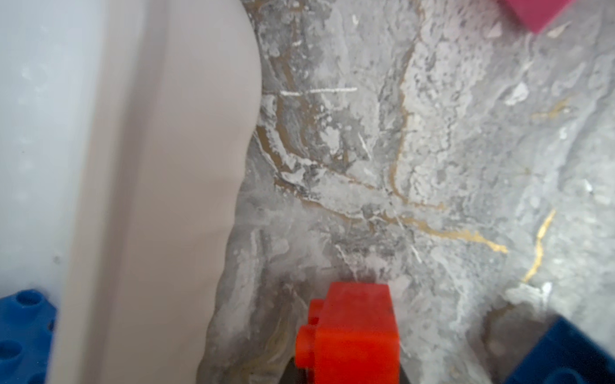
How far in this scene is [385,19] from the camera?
0.312 ft

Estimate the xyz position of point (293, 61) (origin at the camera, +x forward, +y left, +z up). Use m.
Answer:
(0.104, 0.004, 0.042)

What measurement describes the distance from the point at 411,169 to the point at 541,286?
2.12 inches

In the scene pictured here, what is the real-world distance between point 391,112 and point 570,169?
0.187ft

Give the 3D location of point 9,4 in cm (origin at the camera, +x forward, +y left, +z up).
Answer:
(13.0, 11.2, 6.7)

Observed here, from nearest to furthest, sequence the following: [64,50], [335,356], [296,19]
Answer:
[335,356] → [296,19] → [64,50]

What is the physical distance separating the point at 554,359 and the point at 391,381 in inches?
2.27

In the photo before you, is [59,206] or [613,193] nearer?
[613,193]

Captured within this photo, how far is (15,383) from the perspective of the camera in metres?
0.104

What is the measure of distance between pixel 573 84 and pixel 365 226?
7.5cm

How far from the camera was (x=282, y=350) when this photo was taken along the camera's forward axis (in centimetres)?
11.1

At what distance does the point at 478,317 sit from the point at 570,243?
0.118ft

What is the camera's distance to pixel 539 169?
0.276 feet

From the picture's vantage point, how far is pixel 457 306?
3.65 inches

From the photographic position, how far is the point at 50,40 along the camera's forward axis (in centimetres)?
12.7

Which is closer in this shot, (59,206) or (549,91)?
(549,91)

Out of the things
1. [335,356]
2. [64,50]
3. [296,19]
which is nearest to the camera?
[335,356]

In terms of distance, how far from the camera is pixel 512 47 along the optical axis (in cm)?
8.5

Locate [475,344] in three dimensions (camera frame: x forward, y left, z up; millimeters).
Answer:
(92, -56, -48)

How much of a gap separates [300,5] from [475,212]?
87 mm

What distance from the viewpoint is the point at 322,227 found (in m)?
0.104

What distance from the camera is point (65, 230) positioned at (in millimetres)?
130
